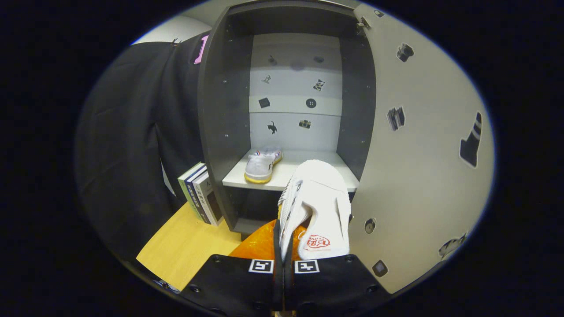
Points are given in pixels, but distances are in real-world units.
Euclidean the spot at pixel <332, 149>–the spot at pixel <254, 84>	421 mm
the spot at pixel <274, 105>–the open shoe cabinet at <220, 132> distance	265 mm
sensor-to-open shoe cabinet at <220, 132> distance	310 mm
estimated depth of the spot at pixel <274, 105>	490 mm
